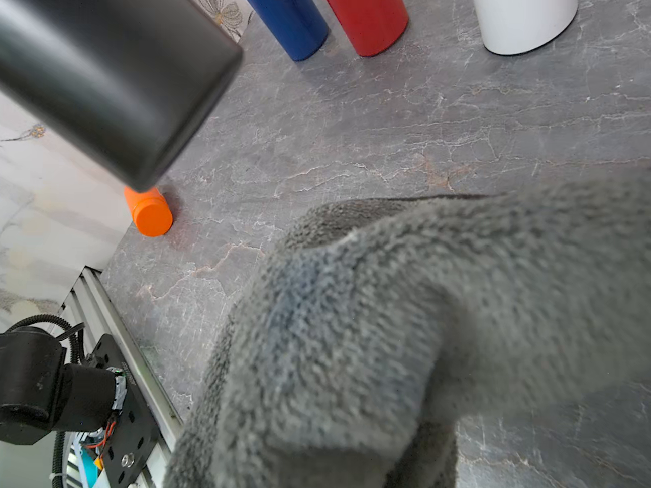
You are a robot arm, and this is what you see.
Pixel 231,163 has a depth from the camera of 0.466 m.
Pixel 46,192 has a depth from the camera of 0.534 m.
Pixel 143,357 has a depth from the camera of 0.409 m.
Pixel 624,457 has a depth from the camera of 0.175 m.
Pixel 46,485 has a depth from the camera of 0.406 m.
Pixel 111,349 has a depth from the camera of 0.427 m.
